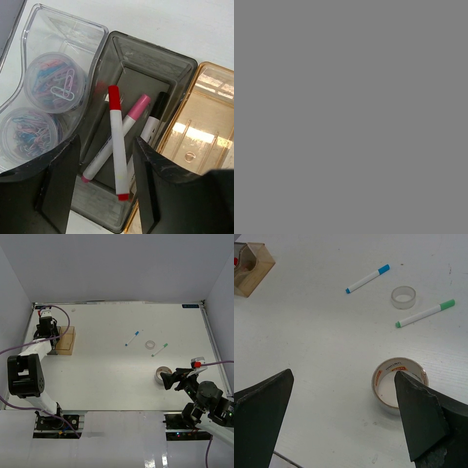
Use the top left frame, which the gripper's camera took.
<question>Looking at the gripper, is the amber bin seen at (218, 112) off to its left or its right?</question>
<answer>right</answer>
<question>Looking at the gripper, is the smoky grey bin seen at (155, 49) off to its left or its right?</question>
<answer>right</answer>
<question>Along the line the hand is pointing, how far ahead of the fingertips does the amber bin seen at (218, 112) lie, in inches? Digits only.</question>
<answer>2.3</answer>
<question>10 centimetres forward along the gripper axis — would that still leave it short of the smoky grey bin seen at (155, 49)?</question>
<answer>No</answer>
